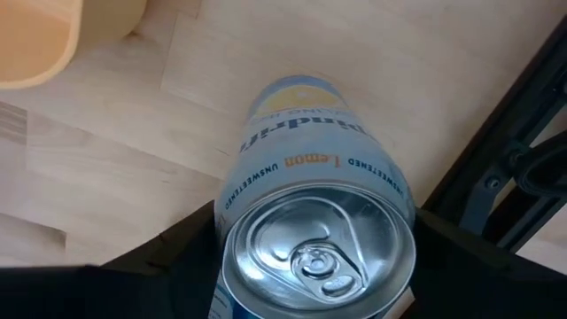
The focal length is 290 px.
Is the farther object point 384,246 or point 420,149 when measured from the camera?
point 420,149

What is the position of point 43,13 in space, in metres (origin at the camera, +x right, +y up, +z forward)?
(-0.135, 0.083, 0.160)

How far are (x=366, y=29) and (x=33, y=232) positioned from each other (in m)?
0.29

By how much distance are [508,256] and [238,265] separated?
0.07 metres

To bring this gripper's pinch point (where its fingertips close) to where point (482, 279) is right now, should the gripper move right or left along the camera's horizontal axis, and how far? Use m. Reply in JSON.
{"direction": "right", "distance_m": 0.034}

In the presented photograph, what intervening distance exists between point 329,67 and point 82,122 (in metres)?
0.16

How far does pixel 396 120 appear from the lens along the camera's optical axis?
0.620ft

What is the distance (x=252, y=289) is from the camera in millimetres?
83

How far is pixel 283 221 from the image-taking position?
76 millimetres

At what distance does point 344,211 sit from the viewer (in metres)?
0.07

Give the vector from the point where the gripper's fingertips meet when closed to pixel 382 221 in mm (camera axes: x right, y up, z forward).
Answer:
(16, 2, -32)

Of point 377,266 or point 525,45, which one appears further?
point 525,45

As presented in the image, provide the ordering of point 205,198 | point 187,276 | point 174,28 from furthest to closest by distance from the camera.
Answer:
1. point 205,198
2. point 174,28
3. point 187,276

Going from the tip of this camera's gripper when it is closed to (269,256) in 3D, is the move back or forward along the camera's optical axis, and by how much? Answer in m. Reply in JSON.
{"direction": "back", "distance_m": 0.030}

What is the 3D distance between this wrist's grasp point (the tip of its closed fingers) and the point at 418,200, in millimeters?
141

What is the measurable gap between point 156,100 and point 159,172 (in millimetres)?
52

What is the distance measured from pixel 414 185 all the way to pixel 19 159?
28.2cm

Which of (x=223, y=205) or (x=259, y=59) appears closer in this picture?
(x=223, y=205)

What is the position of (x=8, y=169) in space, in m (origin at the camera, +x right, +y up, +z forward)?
(-0.197, -0.006, 0.203)

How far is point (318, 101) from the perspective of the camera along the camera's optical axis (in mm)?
113

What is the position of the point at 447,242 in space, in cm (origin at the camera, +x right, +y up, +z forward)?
(4.3, -2.1, 7.5)

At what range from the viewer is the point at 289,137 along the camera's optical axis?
82 millimetres

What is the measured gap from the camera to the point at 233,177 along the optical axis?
8.4 cm

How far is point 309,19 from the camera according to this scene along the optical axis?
0.16m

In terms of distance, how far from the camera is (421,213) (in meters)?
0.09

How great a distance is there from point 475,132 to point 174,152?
0.675ft

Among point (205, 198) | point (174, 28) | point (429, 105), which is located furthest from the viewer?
point (205, 198)
